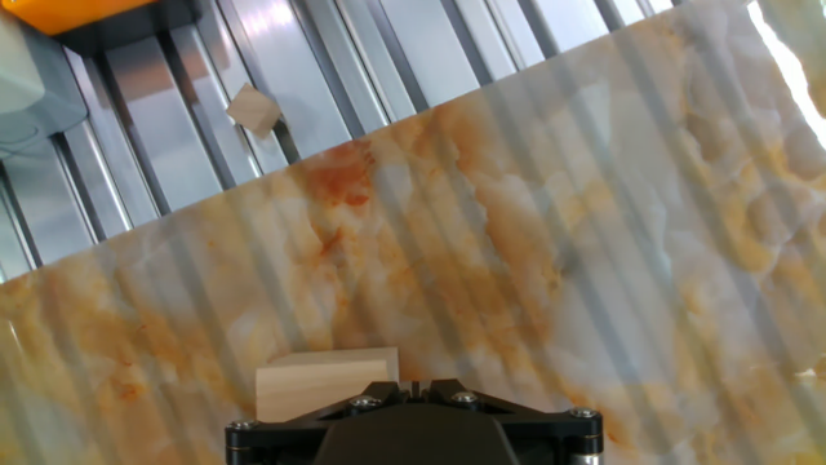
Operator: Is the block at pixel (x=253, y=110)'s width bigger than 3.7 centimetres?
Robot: nope
